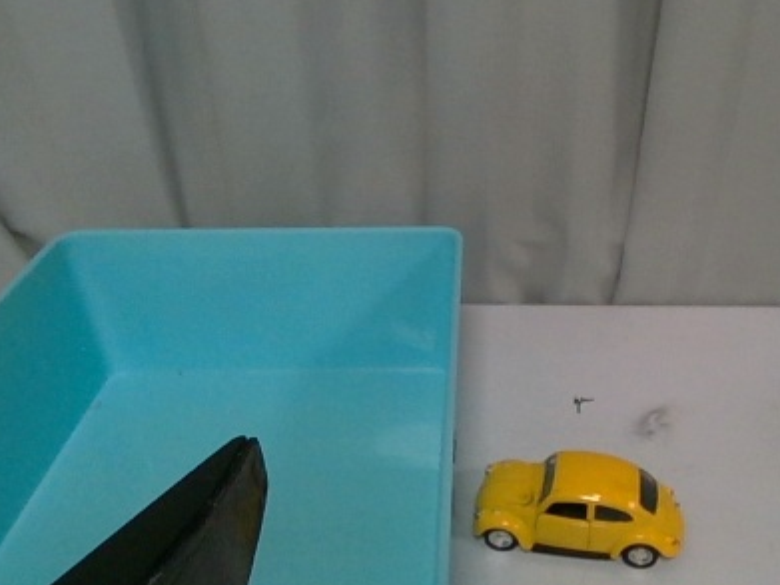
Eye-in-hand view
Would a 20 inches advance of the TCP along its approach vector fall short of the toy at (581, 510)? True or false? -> False
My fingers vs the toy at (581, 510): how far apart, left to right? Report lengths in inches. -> 1.2 right
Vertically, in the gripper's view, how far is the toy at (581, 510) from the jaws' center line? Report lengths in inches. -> 8.8 down
